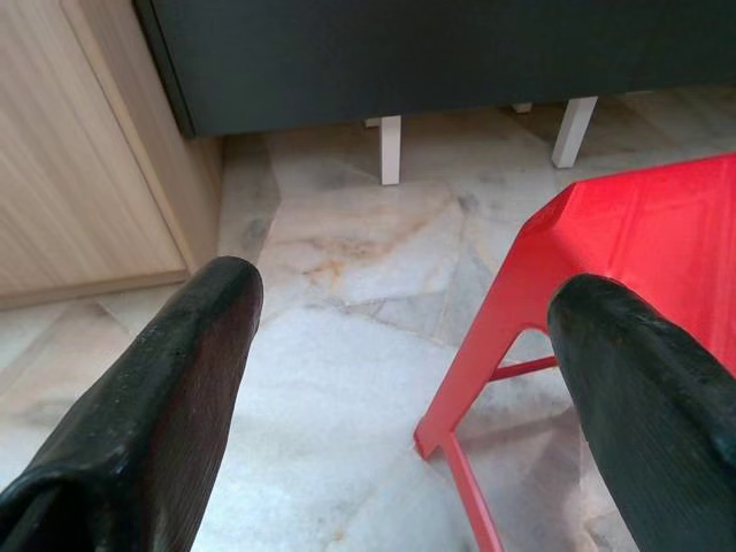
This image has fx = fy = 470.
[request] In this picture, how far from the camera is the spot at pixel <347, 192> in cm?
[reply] 102.4
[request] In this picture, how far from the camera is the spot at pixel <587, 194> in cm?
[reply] 30.2
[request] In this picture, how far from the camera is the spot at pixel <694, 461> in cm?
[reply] 6.0
